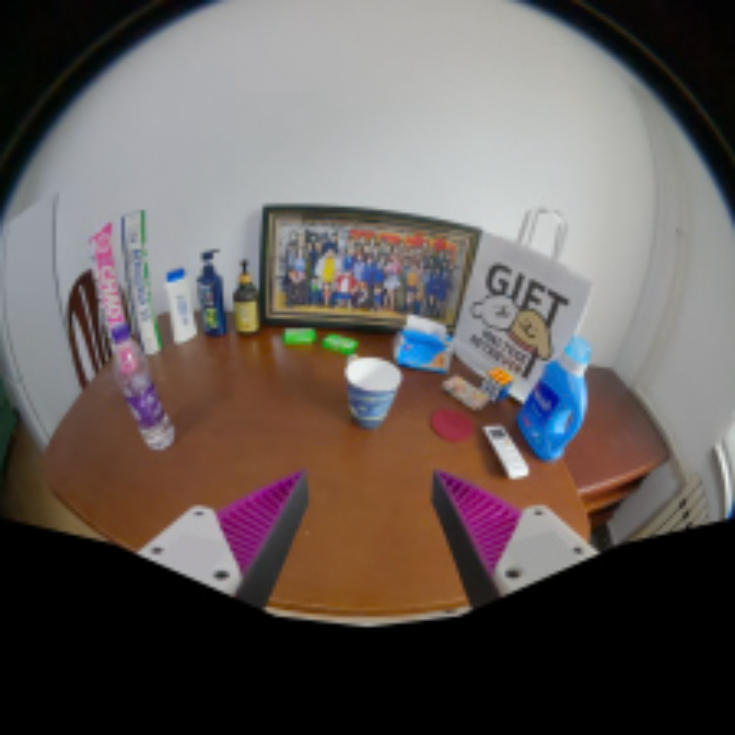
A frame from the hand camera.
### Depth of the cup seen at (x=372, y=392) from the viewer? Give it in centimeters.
44.9 centimeters

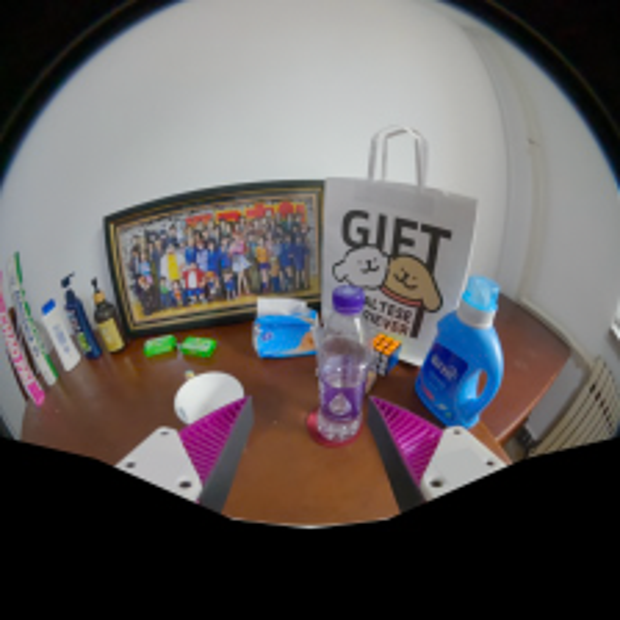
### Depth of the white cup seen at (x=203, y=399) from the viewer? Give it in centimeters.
29.4 centimeters

